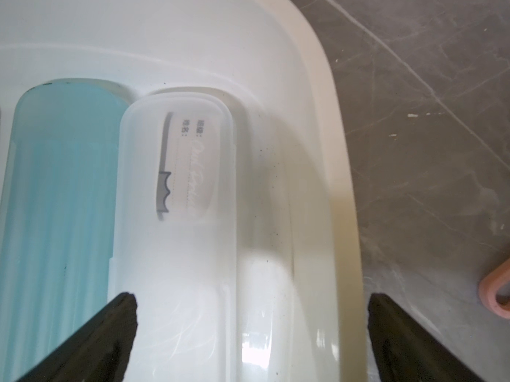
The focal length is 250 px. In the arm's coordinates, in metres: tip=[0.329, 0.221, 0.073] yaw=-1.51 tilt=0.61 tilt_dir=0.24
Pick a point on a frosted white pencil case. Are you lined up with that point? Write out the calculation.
Frosted white pencil case: pixel (178, 229)
Going straight down, the gripper lands at: (256, 265)
Offset right in the image: about -0.047 m
Offset up in the image: about 0.021 m
Image right, in the arm's axes = (cos(yaw), sin(yaw)) = (cos(-1.51), sin(-1.51)) = (0.061, -0.998)
Image up, in the arm's axes = (-sin(yaw), cos(yaw)) = (0.998, 0.061)
Move = offset right * image right + offset up * image up = -0.047 * (0.061, -0.998) + 0.021 * (0.998, 0.061) = (0.018, 0.048) m
Goal = tip + move = (0.329, 0.221) + (0.018, 0.048) = (0.347, 0.269) m
Distance to move = sqrt(0.018^2 + 0.048^2) = 0.051 m
Lined up (within 0.02 m)? 0.051 >= 0.02, so no
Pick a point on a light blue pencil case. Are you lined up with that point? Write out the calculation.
Light blue pencil case: pixel (59, 192)
Going straight down, the gripper lands at: (256, 265)
Offset right in the image: about -0.126 m
Offset up in the image: about 0.041 m
Image right, in the arm's axes = (cos(yaw), sin(yaw)) = (cos(-1.51), sin(-1.51)) = (0.061, -0.998)
Image up, in the arm's axes = (-sin(yaw), cos(yaw)) = (0.998, 0.061)
Move = offset right * image right + offset up * image up = -0.126 * (0.061, -0.998) + 0.041 * (0.998, 0.061) = (0.033, 0.128) m
Goal = tip + move = (0.329, 0.221) + (0.033, 0.128) = (0.362, 0.349) m
Distance to move = sqrt(0.033^2 + 0.128^2) = 0.132 m
Lined up (within 0.02 m)? 0.132 >= 0.02, so no
